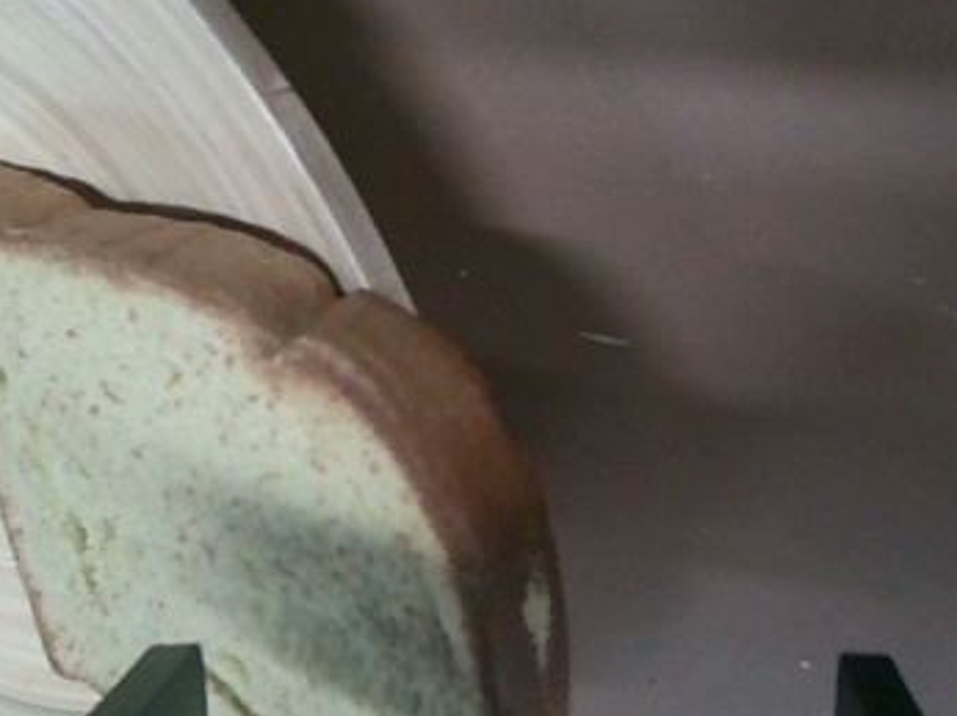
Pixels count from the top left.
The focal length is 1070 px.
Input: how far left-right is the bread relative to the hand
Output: Left 1.7 inches.
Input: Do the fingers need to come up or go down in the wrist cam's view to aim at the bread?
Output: Up.
